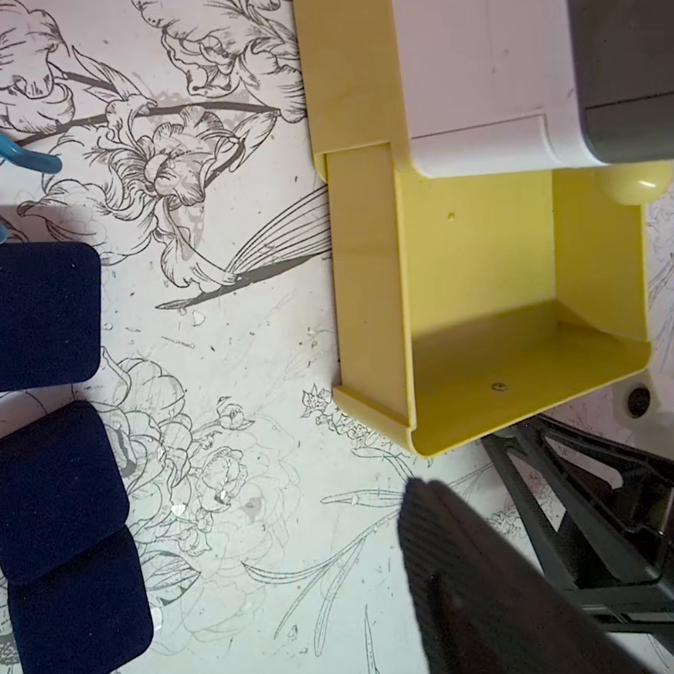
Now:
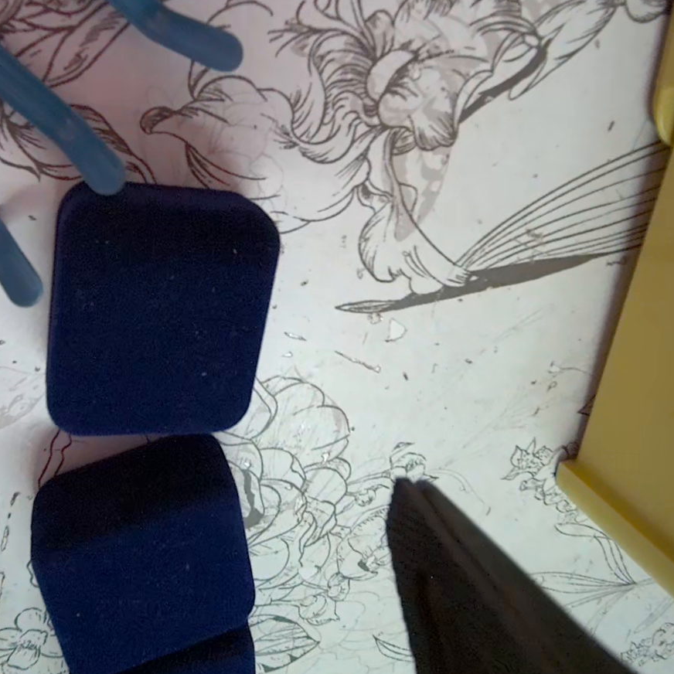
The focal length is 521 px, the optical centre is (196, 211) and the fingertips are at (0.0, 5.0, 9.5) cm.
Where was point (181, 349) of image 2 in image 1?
[51, 328]
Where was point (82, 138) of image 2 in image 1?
out of view
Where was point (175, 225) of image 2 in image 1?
[38, 256]
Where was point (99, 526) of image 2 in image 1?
[15, 458]
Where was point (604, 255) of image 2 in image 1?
[318, 254]
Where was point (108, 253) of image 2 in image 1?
[1, 274]
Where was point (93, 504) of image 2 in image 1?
[10, 446]
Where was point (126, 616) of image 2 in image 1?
[41, 526]
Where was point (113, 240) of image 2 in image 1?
[3, 267]
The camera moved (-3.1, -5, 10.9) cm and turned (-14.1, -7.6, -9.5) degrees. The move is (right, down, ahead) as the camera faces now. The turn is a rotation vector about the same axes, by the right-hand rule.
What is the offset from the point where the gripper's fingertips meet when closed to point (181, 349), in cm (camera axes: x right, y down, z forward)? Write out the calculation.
Match in image 1: (51, 328)
Lens distortion: small
Corrected for the turn = (51, 328) rotated by (14.1, 7.6, 9.5) degrees = (119, 178)
Shift in y = 178 - 349 = -171 px
Pixels from centre = 178 - 211 = -33 px
Depth = (focal length × move down - pixels from centre × move ahead) / shift = (521 × (-5) - (-33) × 10.9) / (-171) = (-2605 - (-359.7)) / (-171) = -2245.3 / (-171) = 13.1 cm
Right of the camera ≈ -0.4 cm
Down from the camera ≈ 3.3 cm
From the fingertips = (right, down, depth) - fingertips = (-0.4, 3.3, 13.1) - (0.0, 5.0, 9.5) = (-0.4, -1.7, 3.6) cm
Between the fingers? no
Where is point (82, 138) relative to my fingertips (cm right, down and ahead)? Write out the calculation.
Match in image 1: out of view, so can't triangulate
Depth by eye ≈ 12.3 cm
Right of the camera = (x - centre x) × depth / focal length = (82 - 196) × 12.3 / 521 = -2.7 cm
Down from the camera = (y - centre y) × depth / focal length = (138 - 211) × 12.3 / 521 = -1.7 cm
From the fingertips = (right, down, depth) - fingertips = (-2.7, -1.7, 12.3) - (0.0, 5.0, 9.5) = (-2.7, -6.7, 2.8) cm
Between the fingers? no
